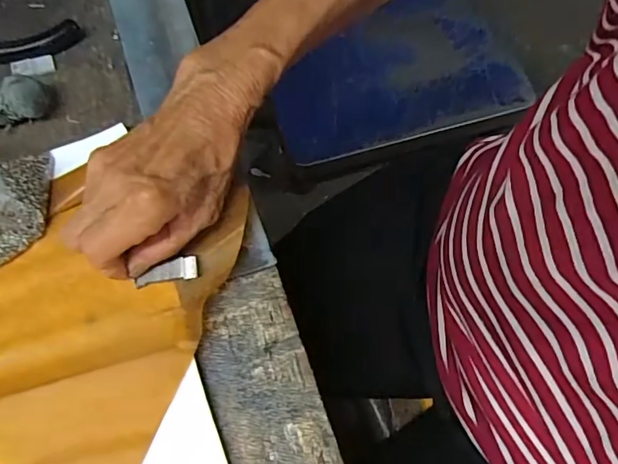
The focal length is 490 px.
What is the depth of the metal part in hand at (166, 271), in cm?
29.0
